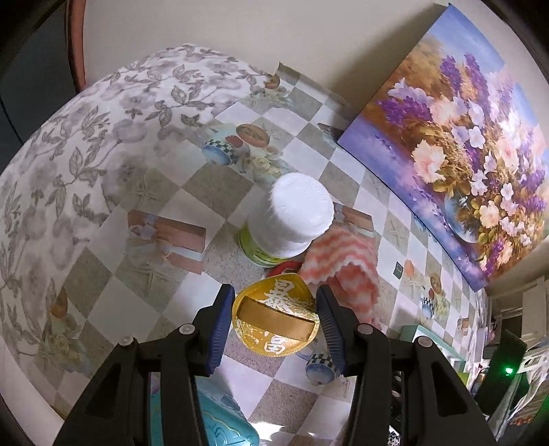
Find the distance between the gold ingot-shaped pouch near (275, 317) and the camera.
Answer:
11.0 centimeters.
Find the distance between the white-capped bottle near (290, 220) and the camera.
Answer:
13.7 centimeters.
Find the distance between the checked tablecloth near (113, 274) and the camera.
Answer:
16.9 centimeters.
Find the distance between the spot at pixel (246, 326) and the camera.
Answer:
10.9 centimeters.
Find the distance between the spot at pixel (382, 78) and the camera.
Answer:
29.3 centimeters.
Find the distance between the spot at pixel (300, 365) and the camera.
Answer:
20.2 centimeters.
Is the camera closer to the spot at pixel (253, 304) than to the spot at pixel (334, 394)? Answer yes or no.
Answer:
Yes.
how far away is the spot at pixel (389, 317) from the camera in this shot
Answer:
26.2 centimeters.
